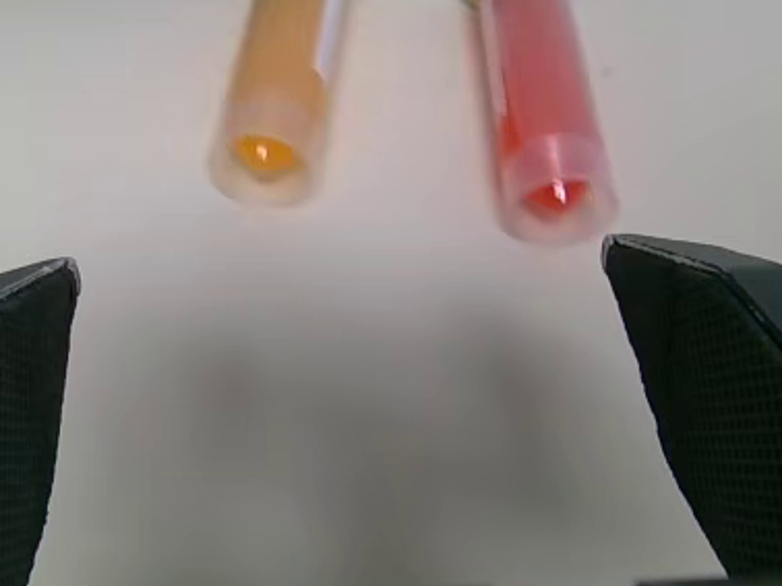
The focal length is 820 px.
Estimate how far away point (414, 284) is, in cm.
19.8
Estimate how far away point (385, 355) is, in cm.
18.1
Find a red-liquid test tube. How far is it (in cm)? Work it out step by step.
Pixel: (555, 187)
Opposite edges: (489, 88), (585, 69)
Apparent size = √((585 - 489)² + (88 - 69)²) = 98 px
Actual size ≈ 2.6 cm
Depth = focal length · actual size / apparent size = 820 · 2.6 / 98 = 21.8 cm
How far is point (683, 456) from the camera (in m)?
0.086
